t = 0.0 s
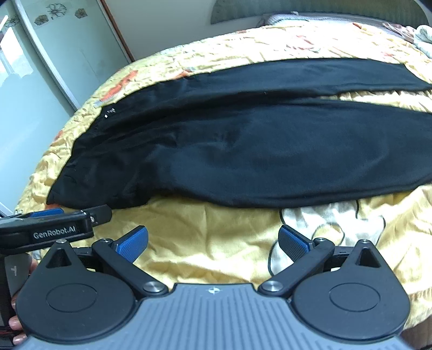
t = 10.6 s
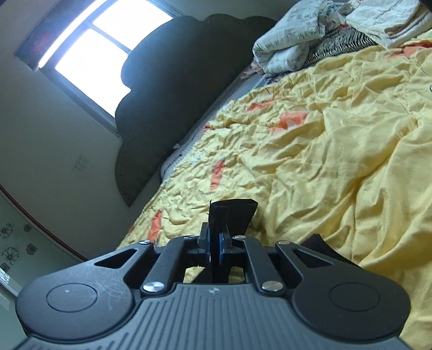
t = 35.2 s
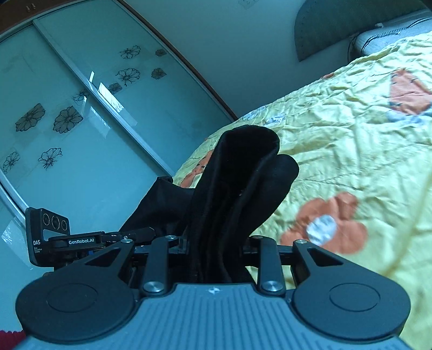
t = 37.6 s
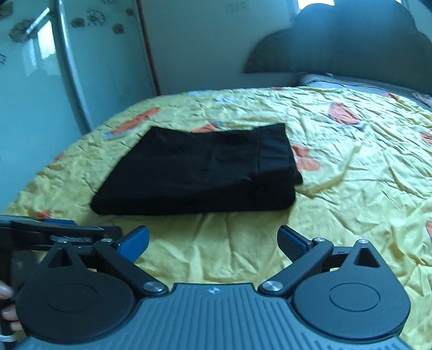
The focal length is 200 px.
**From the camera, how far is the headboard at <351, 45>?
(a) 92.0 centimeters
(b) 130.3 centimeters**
(a)

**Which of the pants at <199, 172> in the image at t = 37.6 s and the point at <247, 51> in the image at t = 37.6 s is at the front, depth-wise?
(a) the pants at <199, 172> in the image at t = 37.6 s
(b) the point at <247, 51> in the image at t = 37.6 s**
(a)

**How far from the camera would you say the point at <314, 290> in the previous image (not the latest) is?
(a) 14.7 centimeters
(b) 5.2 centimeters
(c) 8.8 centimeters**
(b)

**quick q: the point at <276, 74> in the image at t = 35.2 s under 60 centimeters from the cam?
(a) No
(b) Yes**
(a)

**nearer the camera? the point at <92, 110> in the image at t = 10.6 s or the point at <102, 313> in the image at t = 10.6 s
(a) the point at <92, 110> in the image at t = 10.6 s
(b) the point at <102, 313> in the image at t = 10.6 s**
(b)

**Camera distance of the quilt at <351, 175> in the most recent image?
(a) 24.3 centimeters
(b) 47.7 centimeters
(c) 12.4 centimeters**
(a)

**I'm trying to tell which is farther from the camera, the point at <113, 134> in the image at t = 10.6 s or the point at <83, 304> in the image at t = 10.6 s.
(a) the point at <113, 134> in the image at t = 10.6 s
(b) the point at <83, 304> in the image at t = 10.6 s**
(a)

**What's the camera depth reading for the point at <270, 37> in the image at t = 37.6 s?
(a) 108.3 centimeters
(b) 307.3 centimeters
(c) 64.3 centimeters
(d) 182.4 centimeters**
(a)

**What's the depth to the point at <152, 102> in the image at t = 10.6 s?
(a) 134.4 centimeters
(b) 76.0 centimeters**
(a)

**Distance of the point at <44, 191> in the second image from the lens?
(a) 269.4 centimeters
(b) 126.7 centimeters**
(b)

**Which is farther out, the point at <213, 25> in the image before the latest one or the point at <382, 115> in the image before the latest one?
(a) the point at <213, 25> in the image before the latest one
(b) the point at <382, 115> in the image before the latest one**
(a)

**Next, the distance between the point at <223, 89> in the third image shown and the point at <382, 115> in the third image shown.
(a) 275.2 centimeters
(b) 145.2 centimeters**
(b)

